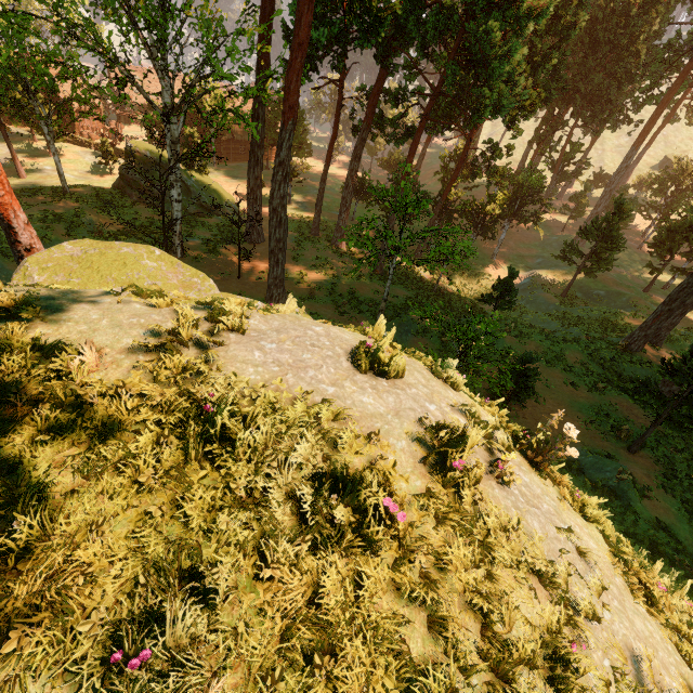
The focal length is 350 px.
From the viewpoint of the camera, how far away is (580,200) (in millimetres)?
44406

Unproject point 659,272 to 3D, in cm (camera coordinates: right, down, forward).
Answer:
(2764, -654, 3055)

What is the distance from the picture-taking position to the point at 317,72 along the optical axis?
21750 millimetres

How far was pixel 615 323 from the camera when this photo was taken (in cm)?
2591

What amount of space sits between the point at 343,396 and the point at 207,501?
65.7 inches

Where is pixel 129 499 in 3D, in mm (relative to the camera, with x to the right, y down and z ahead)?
(-1457, 1029, 2326)

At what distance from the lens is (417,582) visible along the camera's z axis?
2.46 metres

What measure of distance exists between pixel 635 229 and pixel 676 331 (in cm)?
3760

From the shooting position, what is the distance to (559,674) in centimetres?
240

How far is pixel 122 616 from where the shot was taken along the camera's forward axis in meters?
1.87

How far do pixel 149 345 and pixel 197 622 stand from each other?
2424 millimetres

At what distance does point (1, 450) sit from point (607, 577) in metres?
5.41

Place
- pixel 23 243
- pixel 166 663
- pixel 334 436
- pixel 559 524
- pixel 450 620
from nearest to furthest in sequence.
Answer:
pixel 166 663, pixel 450 620, pixel 334 436, pixel 559 524, pixel 23 243

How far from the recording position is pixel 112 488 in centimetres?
237

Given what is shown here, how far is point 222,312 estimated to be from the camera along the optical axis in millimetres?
4133

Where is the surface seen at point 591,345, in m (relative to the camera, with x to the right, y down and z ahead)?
(14.69, -0.03, 20.75)

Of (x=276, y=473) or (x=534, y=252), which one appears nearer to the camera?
(x=276, y=473)

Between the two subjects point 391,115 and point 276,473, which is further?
point 391,115

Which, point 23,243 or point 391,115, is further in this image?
point 391,115

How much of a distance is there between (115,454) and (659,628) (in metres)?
5.34

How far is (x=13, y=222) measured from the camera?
807 centimetres

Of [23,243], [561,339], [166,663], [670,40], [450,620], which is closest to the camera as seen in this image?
[166,663]

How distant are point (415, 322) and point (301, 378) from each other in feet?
55.6
